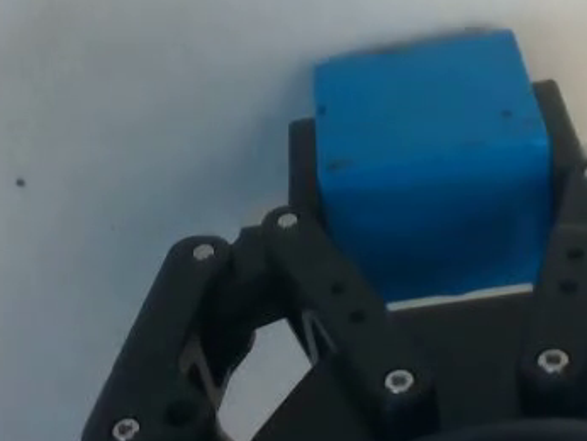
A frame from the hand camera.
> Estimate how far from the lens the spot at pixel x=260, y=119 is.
approx. 11.1 inches
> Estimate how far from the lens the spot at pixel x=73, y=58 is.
approx. 10.7 inches
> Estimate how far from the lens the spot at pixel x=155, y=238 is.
approx. 12.1 inches
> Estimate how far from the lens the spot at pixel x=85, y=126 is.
approx. 11.2 inches
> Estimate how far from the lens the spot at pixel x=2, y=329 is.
approx. 13.0 inches
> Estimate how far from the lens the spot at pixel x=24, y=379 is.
approx. 13.5 inches
